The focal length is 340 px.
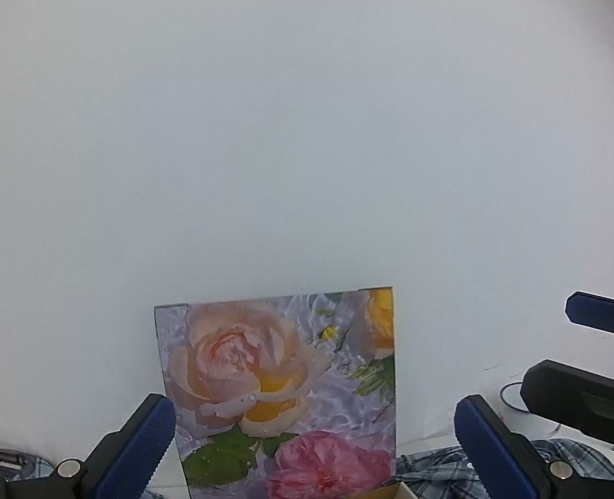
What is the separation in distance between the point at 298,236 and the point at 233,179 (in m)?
0.11

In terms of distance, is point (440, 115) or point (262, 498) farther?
point (440, 115)

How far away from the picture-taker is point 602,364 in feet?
2.00

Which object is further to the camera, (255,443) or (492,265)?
(492,265)

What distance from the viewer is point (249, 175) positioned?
0.42 meters

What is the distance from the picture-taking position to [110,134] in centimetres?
37.7

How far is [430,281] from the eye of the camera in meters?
0.48

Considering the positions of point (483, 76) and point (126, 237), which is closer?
point (126, 237)

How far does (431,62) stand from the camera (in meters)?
0.47

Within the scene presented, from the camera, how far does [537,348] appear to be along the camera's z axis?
21.42 inches

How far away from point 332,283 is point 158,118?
0.32m

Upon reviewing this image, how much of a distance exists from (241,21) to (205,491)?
660mm

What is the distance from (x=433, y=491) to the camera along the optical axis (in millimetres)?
354

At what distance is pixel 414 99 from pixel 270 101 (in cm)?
21.7

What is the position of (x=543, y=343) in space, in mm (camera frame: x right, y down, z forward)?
(486, 173, 548)

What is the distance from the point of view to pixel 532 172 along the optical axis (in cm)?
52.4

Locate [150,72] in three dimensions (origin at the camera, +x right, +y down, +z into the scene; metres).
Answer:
(-0.213, -0.253, 0.386)

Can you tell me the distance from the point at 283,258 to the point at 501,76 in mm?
533

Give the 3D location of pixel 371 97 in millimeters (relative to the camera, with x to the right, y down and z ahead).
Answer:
(90, -223, 451)

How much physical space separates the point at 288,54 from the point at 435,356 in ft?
1.66

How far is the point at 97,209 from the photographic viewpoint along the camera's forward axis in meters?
0.38
